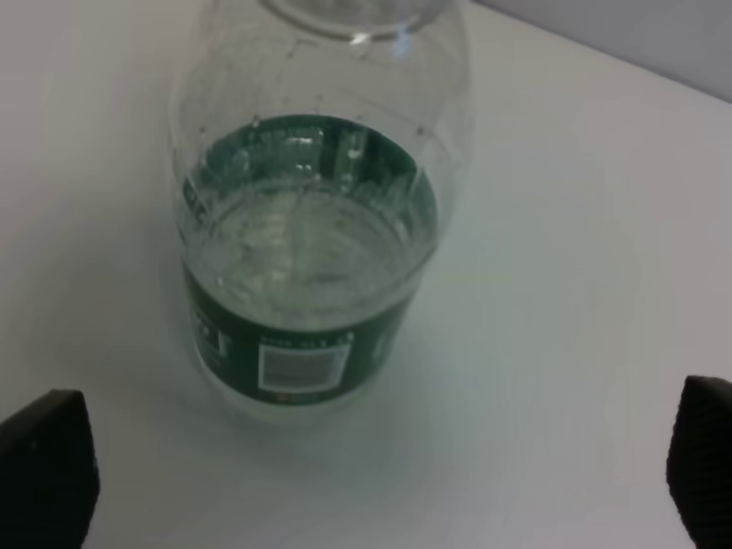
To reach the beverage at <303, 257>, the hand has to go left.
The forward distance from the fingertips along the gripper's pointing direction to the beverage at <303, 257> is 9.5 cm.
